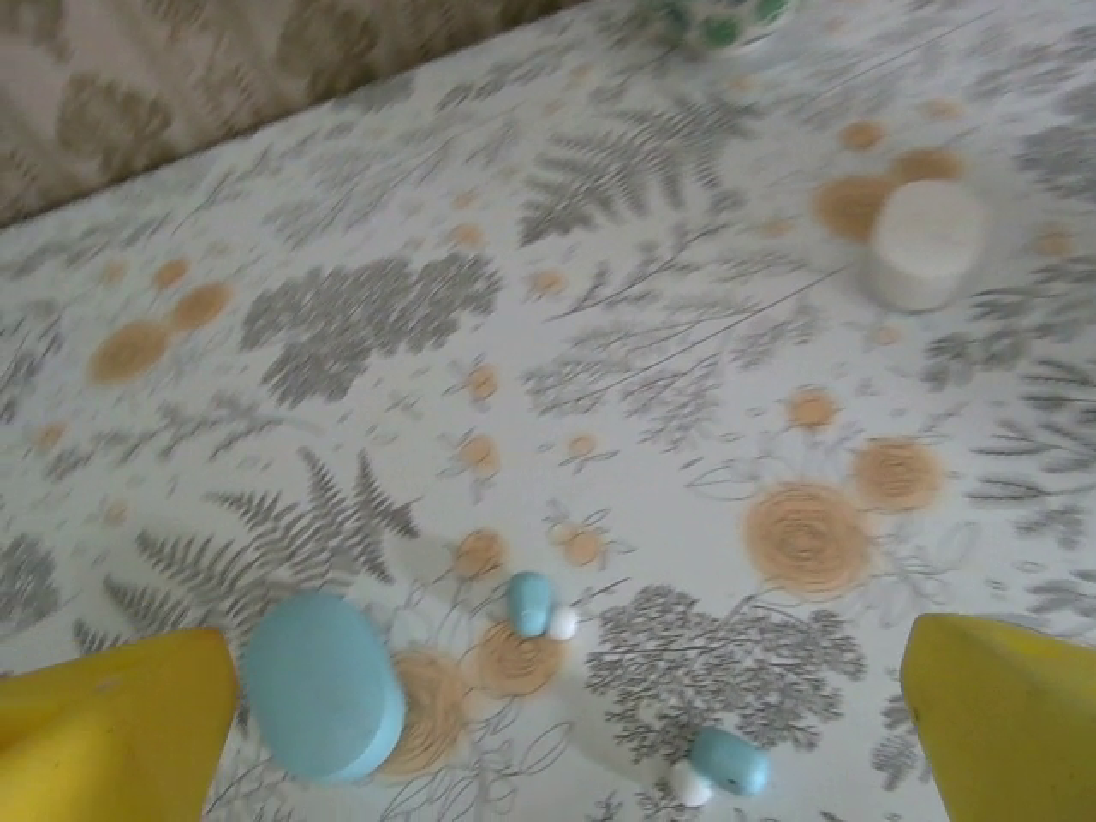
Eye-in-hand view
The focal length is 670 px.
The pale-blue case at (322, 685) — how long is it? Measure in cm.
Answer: 6.1 cm
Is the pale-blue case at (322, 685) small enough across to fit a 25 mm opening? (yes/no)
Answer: No
